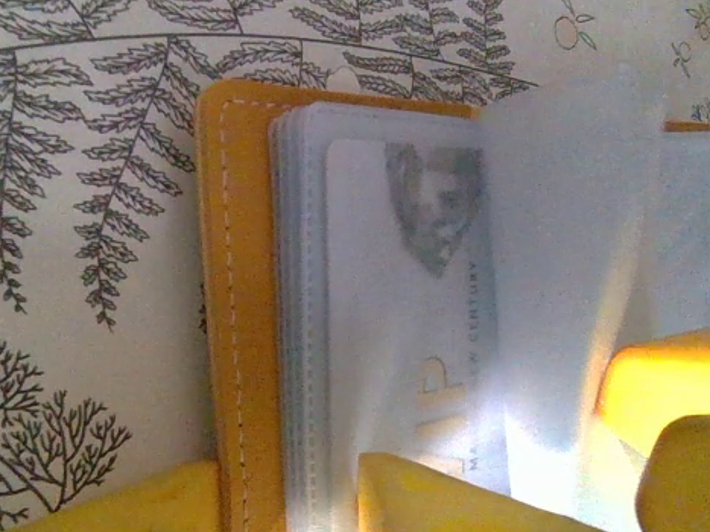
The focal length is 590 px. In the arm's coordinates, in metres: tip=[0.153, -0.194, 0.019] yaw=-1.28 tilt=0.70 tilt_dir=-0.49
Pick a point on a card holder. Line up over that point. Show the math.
Card holder: at (245, 286)
Where the gripper would land: (290, 486)
Gap right in the picture ≈ -0.008 m
Gap up in the picture ≈ 0.033 m
Picture right, in the arm's axes = (cos(yaw), sin(yaw)) = (cos(-1.28), sin(-1.28)) = (0.287, -0.958)
Picture up, in the arm's axes = (-sin(yaw), cos(yaw)) = (0.958, 0.287)
Move = gap right * picture right + gap up * picture up = -0.008 * (0.287, -0.958) + 0.033 * (0.958, 0.287) = (0.029, 0.017) m
Goal = tip + move = (0.153, -0.194) + (0.029, 0.017) = (0.182, -0.177) m
Length of the move = sqrt(0.029^2 + 0.017^2) = 0.034 m
Lined up before the move (within 0.02 m)? 0.034 >= 0.02, so no
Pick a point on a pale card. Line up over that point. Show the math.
Pale card: at (411, 332)
Where the gripper would land: (290, 486)
Gap right in the picture ≈ 0.021 m
Gap up in the picture ≈ 0.024 m
Picture right, in the arm's axes = (cos(yaw), sin(yaw)) = (cos(-1.28), sin(-1.28)) = (0.287, -0.958)
Picture up, in the arm's axes = (-sin(yaw), cos(yaw)) = (0.958, 0.287)
Move = gap right * picture right + gap up * picture up = 0.021 * (0.287, -0.958) + 0.024 * (0.958, 0.287) = (0.029, -0.013) m
Goal = tip + move = (0.153, -0.194) + (0.029, -0.013) = (0.182, -0.207) m
Length of the move = sqrt(0.029^2 + (-0.013)^2) = 0.032 m
Lined up before the move (within 0.02 m)? 0.032 >= 0.02, so no
